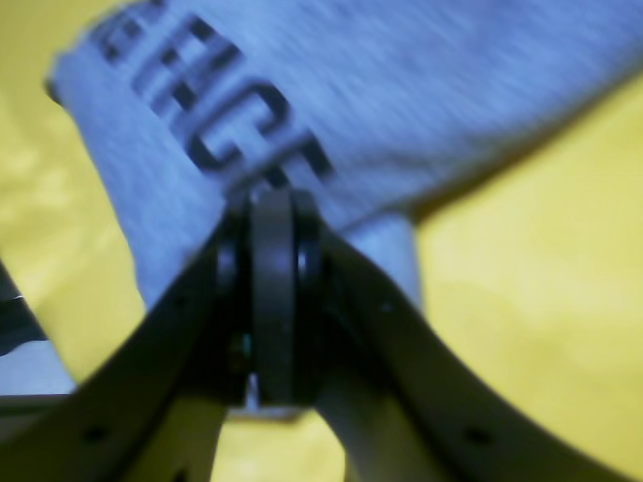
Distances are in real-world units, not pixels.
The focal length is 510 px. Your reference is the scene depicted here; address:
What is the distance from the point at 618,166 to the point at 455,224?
6.4 centimetres

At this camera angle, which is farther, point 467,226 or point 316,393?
point 467,226

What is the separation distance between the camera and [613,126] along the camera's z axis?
0.211 metres

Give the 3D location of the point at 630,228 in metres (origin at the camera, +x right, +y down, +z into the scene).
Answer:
(0.114, -0.004, 0.201)

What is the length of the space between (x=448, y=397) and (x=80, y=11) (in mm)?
313

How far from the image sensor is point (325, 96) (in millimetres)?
230

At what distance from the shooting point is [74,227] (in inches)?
10.01

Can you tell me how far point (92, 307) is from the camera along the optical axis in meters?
0.241

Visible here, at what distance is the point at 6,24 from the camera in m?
0.301

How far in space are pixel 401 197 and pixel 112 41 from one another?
17.3 cm

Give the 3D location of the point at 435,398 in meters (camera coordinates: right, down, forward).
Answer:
(0.014, 0.020, 0.066)

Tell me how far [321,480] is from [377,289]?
140 mm

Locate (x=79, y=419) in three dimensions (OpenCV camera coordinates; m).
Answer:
(-0.029, 0.021, 0.058)

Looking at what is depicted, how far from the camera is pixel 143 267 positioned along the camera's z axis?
0.232 metres

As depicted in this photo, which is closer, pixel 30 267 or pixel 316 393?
pixel 316 393

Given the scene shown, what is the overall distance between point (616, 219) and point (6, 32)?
1.114 ft

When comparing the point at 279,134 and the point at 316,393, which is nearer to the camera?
the point at 316,393

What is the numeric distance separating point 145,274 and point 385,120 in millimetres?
127

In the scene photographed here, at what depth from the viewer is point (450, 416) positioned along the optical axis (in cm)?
6.2

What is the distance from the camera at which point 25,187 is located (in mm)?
267

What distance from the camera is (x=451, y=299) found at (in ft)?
0.678
